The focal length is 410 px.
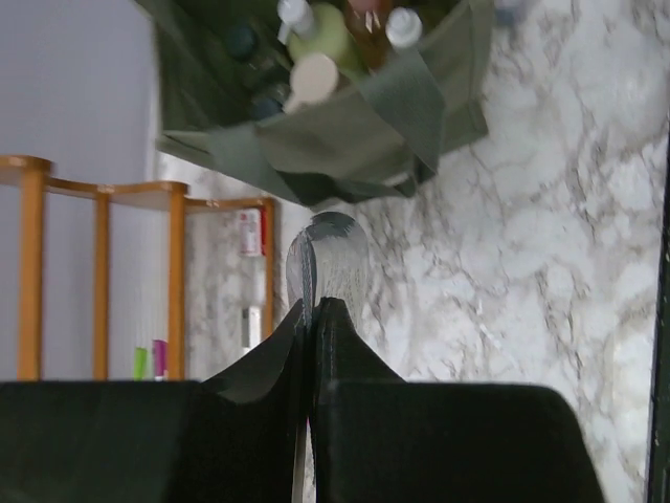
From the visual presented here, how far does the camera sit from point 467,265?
501 mm

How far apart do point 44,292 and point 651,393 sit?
0.61 m

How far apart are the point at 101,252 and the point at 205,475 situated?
567 millimetres

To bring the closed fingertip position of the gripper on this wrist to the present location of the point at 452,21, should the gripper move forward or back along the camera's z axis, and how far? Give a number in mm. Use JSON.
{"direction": "forward", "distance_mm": 91}

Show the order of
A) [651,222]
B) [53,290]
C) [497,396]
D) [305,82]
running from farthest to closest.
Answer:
[53,290] > [651,222] > [305,82] > [497,396]

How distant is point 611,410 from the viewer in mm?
439

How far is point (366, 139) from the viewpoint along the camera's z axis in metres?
0.32

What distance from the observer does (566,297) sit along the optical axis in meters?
0.46

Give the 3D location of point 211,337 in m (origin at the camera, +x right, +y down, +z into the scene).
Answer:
(-0.201, 0.128, 0.648)

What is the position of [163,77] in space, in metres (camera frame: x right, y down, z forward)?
(-0.138, -0.142, 0.321)

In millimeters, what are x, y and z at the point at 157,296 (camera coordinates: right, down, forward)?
(-219, 47, 494)

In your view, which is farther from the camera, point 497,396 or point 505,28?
point 505,28

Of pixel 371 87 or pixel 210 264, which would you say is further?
pixel 210 264

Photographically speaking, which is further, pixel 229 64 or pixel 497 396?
pixel 229 64

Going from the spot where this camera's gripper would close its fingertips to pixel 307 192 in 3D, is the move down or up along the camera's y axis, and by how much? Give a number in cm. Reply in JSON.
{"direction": "up", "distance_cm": 7.1}

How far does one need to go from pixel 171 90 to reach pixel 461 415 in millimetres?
358

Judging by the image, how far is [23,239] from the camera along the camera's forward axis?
36.8 centimetres

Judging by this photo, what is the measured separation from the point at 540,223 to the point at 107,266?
533mm

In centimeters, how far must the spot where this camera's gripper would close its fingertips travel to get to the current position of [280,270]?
46.0

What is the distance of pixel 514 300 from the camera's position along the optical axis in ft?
1.57

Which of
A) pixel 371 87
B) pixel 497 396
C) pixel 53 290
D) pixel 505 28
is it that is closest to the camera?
pixel 497 396

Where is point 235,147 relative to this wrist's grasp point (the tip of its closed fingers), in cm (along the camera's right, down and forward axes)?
(-6.3, -9.2, 12.7)

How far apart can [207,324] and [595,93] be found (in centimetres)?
60.6

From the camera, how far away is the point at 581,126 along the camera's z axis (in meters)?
0.46

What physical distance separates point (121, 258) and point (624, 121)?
0.61m

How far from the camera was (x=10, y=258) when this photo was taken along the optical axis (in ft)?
1.52

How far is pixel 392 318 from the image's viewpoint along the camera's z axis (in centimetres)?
53.6
